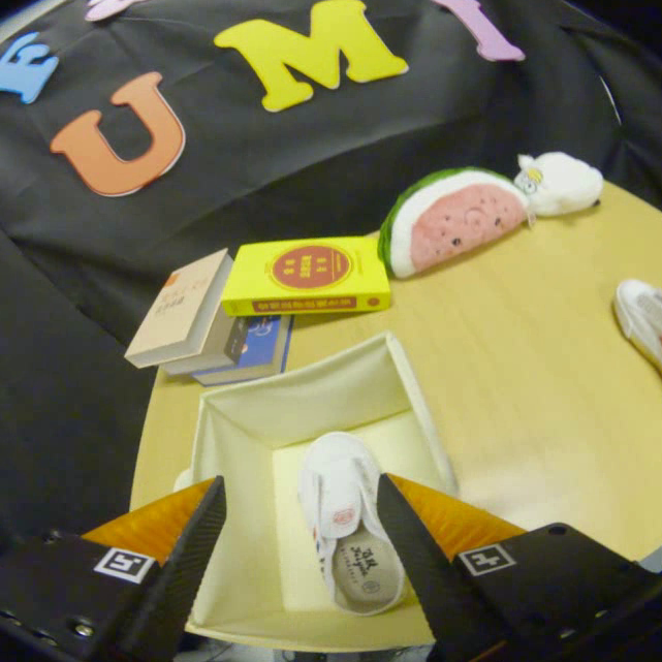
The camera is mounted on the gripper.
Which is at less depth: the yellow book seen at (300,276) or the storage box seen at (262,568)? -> The storage box.
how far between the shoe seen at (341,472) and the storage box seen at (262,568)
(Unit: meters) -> 0.15 m.
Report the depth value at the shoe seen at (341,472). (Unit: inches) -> 13 in.
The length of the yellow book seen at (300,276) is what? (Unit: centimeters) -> 26 cm.
